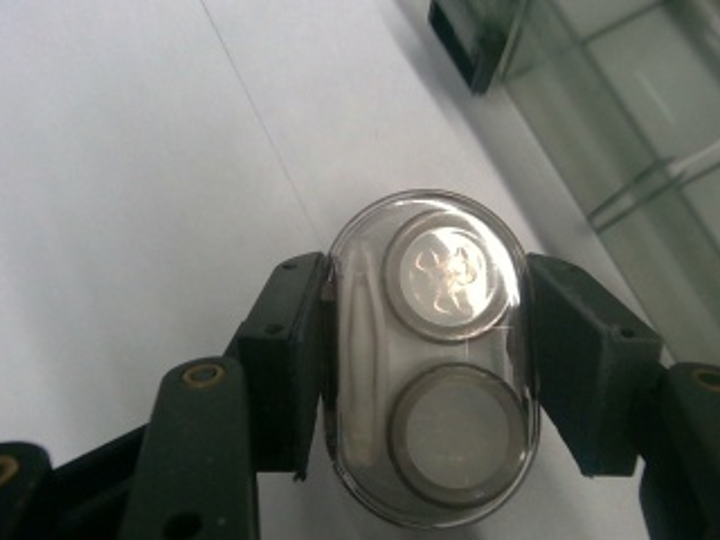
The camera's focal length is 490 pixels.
Does the gap between the lens and pixel (604, 514) exceed 8 inches? True or false? -> False.
What depth would a depth sensor at the camera report for pixel (451, 136) in inches? Number only. -> 5.3
distance camera pixel (518, 383)
I need it in inches. Number only. -> 3.2
Depth estimate for pixel (660, 298), please. I need it in inches. Number only. -> 4.2
Who is nearer to the camera, pixel (430, 304) or pixel (160, 208)? -> pixel (430, 304)
Tell me the distance from the viewpoint to pixel (136, 154). I need it in inches. Number only. -> 5.7
What is the Euclidean distance between pixel (160, 208) and pixel (430, 304) in inches? Number only. -> 3.7
